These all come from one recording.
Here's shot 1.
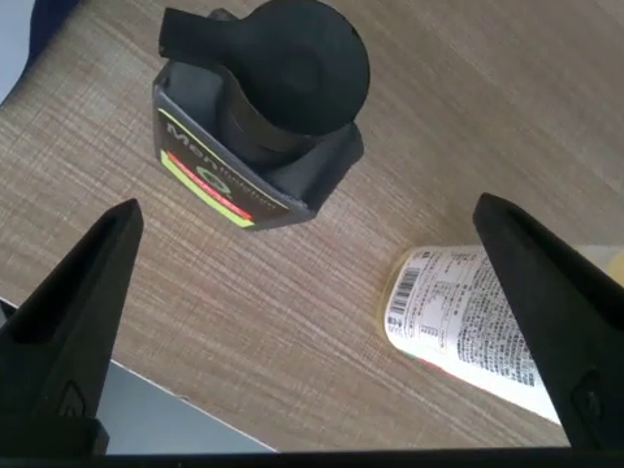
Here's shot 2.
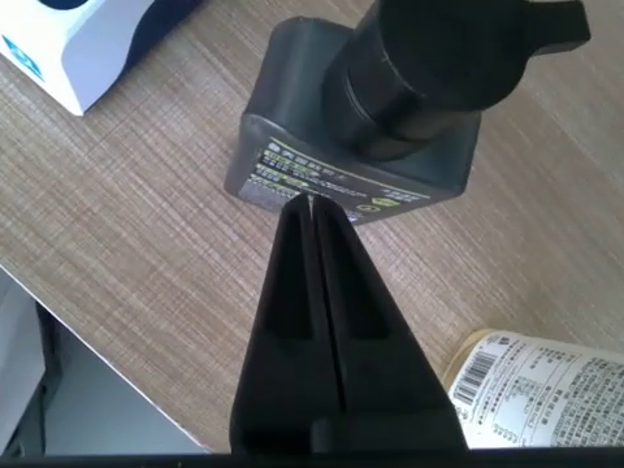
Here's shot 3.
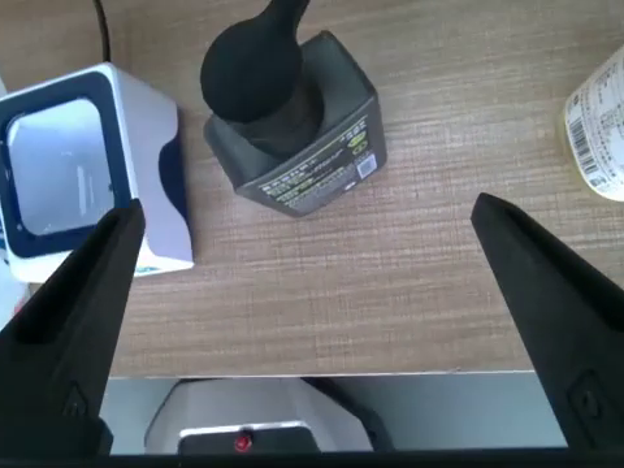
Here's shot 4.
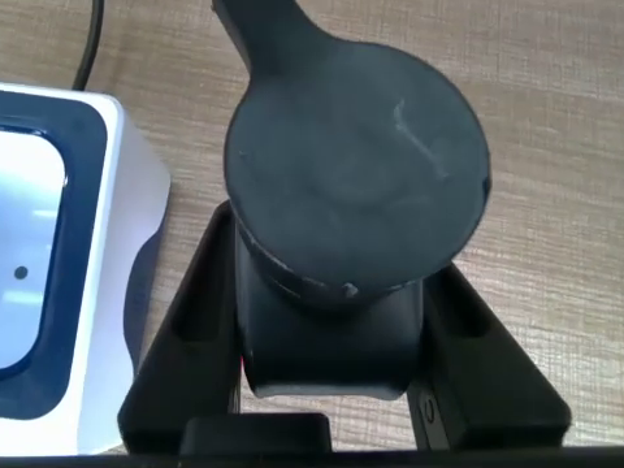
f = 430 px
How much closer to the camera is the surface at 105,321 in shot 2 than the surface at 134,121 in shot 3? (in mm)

43 mm.

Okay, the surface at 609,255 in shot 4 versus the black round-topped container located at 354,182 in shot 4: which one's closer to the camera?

The black round-topped container located at 354,182 in shot 4.

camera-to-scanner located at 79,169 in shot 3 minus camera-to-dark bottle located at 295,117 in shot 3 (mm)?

104 mm.

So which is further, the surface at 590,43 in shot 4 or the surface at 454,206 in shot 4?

The surface at 590,43 in shot 4.

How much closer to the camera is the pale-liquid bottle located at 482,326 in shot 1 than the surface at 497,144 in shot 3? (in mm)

73 mm.

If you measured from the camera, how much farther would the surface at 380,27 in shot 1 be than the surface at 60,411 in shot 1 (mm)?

194 mm.

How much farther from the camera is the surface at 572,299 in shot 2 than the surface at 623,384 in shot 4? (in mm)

61 mm.

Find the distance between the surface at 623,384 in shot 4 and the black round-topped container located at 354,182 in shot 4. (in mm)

199 mm.

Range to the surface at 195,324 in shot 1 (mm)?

219 mm.

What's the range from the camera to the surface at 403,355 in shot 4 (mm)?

81 mm.

